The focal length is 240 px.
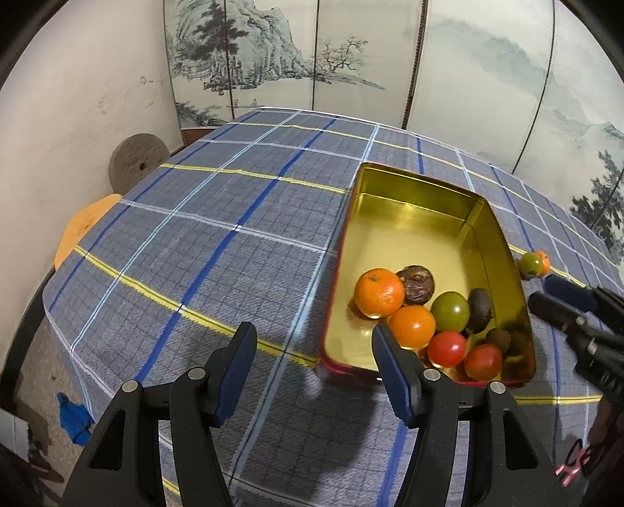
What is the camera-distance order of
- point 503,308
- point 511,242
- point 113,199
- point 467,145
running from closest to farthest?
point 503,308, point 511,242, point 113,199, point 467,145

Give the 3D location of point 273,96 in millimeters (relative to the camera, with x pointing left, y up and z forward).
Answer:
(198, 863, 1002)

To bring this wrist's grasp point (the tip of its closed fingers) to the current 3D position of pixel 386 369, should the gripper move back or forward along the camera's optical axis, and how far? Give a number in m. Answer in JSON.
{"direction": "back", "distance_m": 0.041}

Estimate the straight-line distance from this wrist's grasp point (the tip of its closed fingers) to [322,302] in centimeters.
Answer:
7.2

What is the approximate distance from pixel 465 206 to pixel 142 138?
1626mm

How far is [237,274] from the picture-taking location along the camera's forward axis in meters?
0.216

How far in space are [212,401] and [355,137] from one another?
1.616ft

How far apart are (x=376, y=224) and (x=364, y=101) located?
0.829 metres

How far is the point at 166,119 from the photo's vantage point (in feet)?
3.905

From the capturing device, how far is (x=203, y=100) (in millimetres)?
1103

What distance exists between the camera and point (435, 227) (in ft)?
0.882

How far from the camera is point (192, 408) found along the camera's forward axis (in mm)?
57

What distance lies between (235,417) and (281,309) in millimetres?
96

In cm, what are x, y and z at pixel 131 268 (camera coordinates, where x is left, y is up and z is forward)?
(20.3, -0.6, 21.2)

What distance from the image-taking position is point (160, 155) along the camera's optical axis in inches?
47.33

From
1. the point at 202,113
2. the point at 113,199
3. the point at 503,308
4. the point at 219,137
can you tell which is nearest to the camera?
the point at 503,308

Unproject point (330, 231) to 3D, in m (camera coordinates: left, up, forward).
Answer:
(-0.020, 0.035, 0.257)

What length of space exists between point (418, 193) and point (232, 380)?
289mm

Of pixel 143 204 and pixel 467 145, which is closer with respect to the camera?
pixel 143 204

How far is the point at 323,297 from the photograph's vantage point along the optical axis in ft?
0.674

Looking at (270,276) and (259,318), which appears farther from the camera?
(270,276)

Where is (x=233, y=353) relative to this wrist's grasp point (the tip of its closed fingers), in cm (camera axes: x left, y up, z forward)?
(3.2, -0.1, -4.2)

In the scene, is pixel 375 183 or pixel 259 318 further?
pixel 375 183

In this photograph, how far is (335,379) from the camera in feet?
0.530

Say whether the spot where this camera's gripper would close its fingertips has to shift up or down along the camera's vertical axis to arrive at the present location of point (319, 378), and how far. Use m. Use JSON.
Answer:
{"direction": "down", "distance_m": 0.050}

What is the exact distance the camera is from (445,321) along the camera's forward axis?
16.6cm

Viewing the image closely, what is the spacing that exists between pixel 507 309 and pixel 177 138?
191.2 cm
